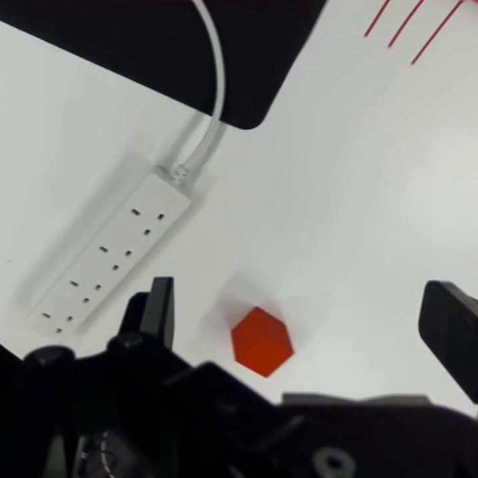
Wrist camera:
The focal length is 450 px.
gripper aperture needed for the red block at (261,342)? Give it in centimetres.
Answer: 6.9cm.
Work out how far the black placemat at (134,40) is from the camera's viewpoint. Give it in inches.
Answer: 15.2in.
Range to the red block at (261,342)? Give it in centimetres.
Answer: 50.1cm.
